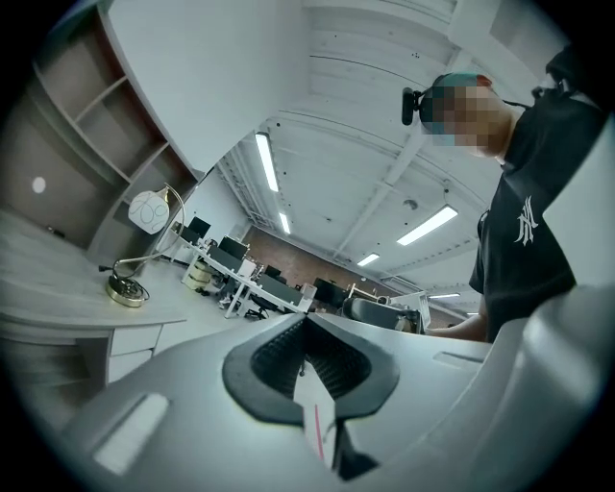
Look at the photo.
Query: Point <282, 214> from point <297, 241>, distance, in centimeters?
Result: Close to 146.7 cm.
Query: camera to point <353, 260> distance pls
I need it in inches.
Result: Its depth is about 183.5 in.
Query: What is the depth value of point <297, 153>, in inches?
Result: Depth: 78.7 in.
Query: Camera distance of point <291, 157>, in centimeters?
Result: It's 231.5 cm away.
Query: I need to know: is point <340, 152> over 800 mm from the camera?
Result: Yep
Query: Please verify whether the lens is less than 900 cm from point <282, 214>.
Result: Yep
